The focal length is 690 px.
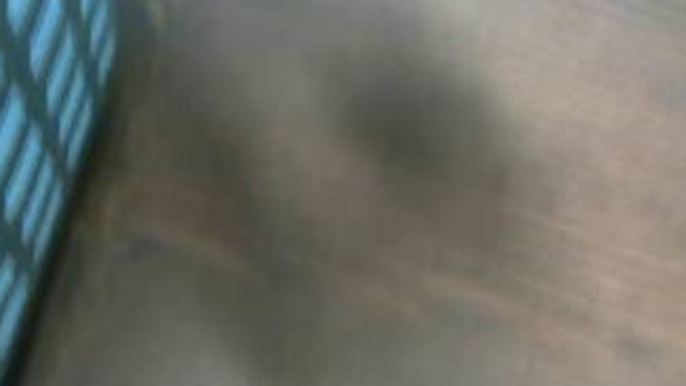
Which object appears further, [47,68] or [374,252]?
[374,252]

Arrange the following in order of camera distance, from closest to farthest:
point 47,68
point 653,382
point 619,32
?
1. point 47,68
2. point 653,382
3. point 619,32

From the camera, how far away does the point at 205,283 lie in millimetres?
299

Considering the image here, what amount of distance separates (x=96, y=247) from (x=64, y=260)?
0.01 m

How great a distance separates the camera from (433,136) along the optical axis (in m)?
0.34

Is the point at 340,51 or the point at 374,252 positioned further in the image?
the point at 340,51

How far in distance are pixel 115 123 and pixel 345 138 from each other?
107mm

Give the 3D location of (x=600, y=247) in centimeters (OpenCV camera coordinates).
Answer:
(12.5, 2.7, 32.4)

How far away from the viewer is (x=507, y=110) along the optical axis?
13.70 inches

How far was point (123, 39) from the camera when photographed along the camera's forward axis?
34.1cm

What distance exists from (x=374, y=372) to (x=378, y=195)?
0.08 meters

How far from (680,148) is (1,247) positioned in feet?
1.04

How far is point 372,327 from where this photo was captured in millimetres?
299

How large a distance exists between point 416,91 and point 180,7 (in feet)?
0.41

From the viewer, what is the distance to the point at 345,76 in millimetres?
346

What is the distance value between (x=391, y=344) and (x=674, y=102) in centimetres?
20.6

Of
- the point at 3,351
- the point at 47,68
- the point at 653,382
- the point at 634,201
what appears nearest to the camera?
the point at 47,68

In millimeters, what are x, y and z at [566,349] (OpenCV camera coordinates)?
(101, 71, 303)

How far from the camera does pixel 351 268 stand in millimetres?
308

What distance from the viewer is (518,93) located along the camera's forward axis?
1.157 feet

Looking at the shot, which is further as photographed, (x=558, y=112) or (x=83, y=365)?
(x=558, y=112)

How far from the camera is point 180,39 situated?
34.4 cm

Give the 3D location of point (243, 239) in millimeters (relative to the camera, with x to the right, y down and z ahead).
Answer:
(-44, 21, 308)
